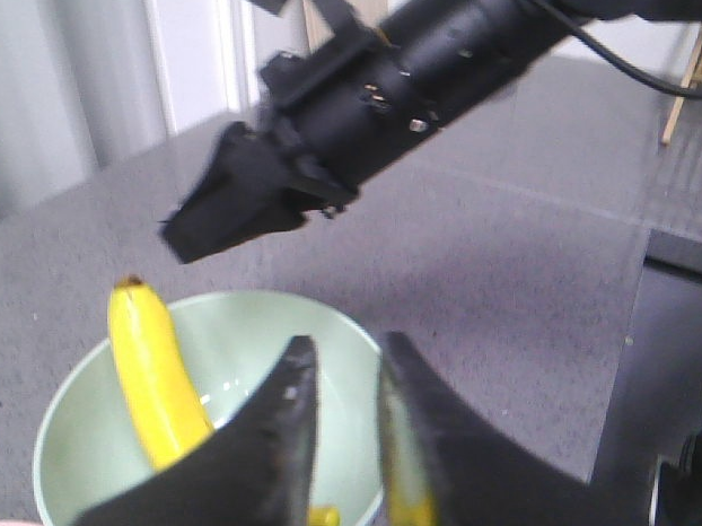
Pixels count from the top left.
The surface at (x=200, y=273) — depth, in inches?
21.5

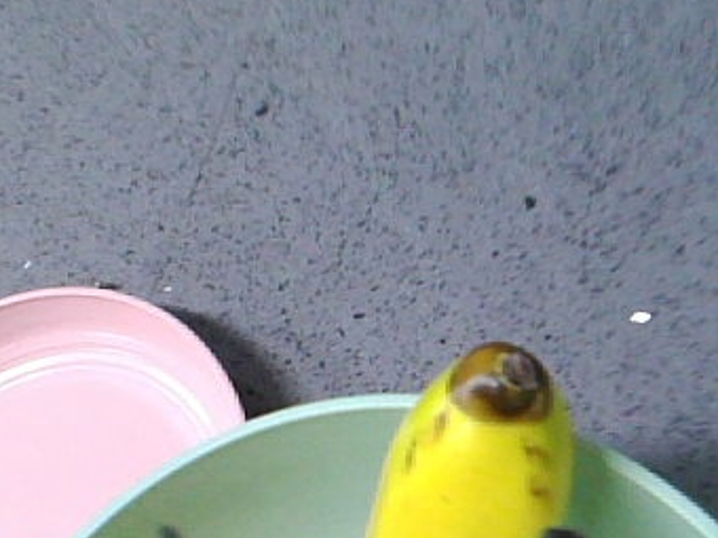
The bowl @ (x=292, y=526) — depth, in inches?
9.9

